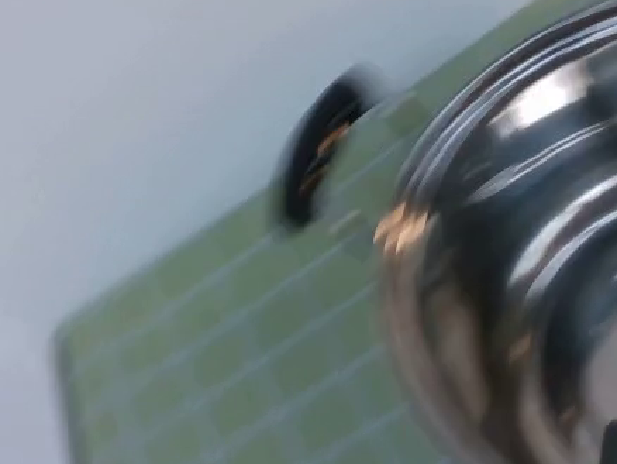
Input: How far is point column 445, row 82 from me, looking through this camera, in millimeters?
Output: It's 567 millimeters away.
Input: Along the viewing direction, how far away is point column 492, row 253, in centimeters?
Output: It's 41.3 centimeters away.
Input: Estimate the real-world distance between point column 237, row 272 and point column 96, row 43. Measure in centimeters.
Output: Estimated: 19.6 centimeters.
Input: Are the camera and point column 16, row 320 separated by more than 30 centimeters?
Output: Yep
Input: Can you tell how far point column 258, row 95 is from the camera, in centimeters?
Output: Around 53.3 centimeters.
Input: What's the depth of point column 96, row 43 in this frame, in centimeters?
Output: About 46.7 centimeters.
